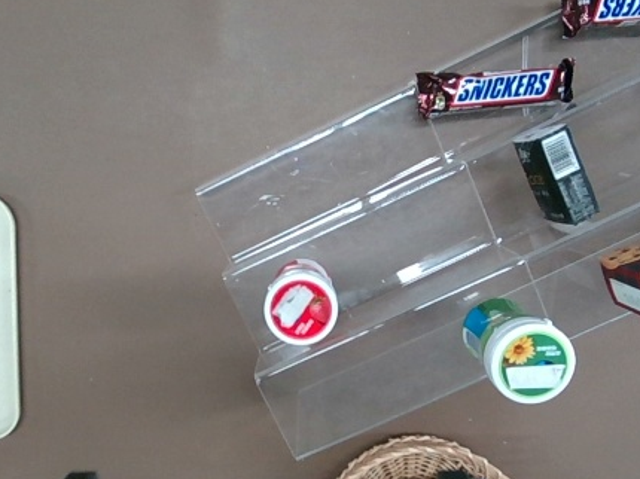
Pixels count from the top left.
Operator: The surface at (320, 167): less than 400 mm from camera? Answer in JSON.
Robot: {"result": false}
Operator: does the camera sit more than 900 mm from the surface at (389, 103)
Answer in JSON.
Robot: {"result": false}
Operator: Estimate the distance between the camera and the surface at (502, 209). Measure in millimetres. Answer in JSON.
Robot: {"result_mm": 579}
Operator: how far behind the surface at (570, 2), depth-wise, is the surface at (587, 473) (millimetres)? Answer in JSON.
Robot: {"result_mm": 88}
Operator: Determine whether the surface at (162, 76) is located at a distance greater than 1000 mm from the camera. Answer in JSON.
Robot: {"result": false}
Operator: Give the 3D distance separating the surface at (502, 209) and the surface at (162, 76). Measure in millimetres. Answer in JSON.
Robot: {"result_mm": 347}
Operator: depth from camera for the surface at (213, 127)
Measure in millimetres. Answer in JSON.
Robot: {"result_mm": 567}
